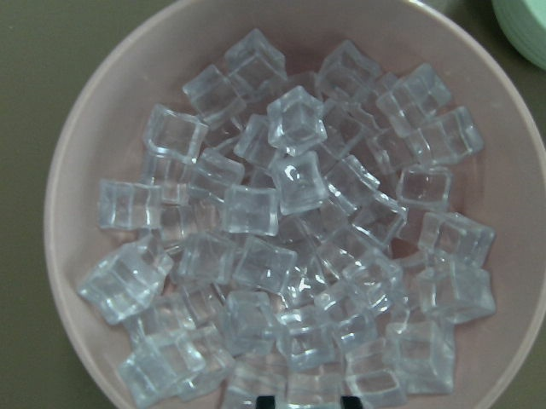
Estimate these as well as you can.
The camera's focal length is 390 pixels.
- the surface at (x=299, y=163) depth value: 20 cm
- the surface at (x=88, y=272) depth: 17 cm
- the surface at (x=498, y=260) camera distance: 17 cm
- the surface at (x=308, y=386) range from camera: 18 cm
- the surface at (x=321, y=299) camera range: 19 cm
